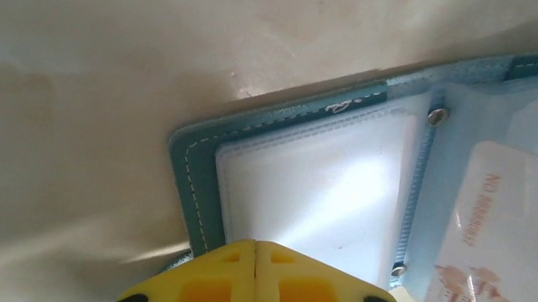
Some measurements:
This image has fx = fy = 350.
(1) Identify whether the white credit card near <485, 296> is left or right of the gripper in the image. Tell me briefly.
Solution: Measured against the claw, the white credit card near <485, 296> lies right.
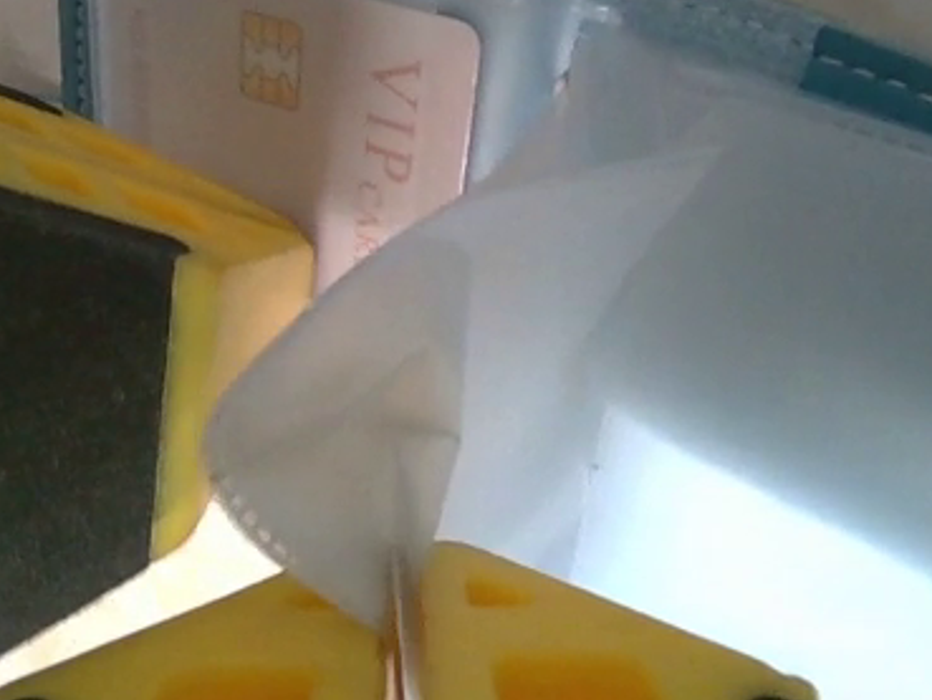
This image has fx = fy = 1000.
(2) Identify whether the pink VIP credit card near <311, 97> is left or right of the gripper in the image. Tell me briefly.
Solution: Measured against the claw, the pink VIP credit card near <311, 97> lies left.
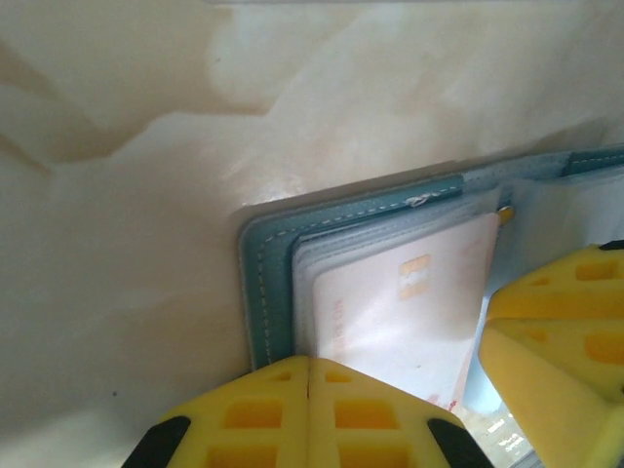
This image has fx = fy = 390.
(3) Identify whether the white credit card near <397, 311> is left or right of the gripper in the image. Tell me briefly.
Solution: Measured against the claw, the white credit card near <397, 311> lies right.
